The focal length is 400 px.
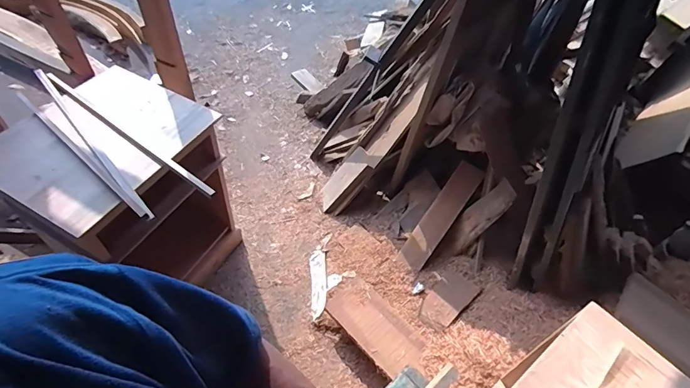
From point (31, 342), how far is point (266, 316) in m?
1.483

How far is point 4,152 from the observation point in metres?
1.141

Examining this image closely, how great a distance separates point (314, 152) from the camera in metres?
2.168

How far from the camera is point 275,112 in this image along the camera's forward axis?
2.523 meters

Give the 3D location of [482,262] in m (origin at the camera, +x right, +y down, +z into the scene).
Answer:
(0.578, 0.290, 1.671)

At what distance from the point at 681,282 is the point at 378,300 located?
1.090 metres

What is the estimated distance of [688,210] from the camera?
176.6 centimetres

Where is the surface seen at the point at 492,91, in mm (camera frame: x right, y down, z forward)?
(548, -382, 1475)

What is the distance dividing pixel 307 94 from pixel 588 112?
1870mm

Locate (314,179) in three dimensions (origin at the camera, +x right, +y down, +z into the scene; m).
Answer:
(-0.161, -0.078, 2.090)

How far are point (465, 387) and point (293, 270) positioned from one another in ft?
2.689

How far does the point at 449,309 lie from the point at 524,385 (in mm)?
1027

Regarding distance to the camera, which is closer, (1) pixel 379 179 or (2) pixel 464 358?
(2) pixel 464 358

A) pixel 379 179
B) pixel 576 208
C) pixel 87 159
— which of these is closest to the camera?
pixel 87 159

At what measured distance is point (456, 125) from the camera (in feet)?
5.344

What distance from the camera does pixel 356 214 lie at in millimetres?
1899

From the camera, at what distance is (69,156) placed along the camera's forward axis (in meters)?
1.097

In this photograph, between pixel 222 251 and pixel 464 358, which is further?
pixel 222 251

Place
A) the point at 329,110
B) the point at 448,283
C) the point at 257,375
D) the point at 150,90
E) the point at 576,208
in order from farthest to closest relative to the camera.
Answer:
the point at 329,110, the point at 448,283, the point at 150,90, the point at 576,208, the point at 257,375

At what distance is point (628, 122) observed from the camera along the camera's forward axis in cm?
235.1

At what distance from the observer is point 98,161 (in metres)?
1.088

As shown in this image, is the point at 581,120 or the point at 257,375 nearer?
the point at 257,375

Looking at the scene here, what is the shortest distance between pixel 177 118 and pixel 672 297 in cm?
174.1
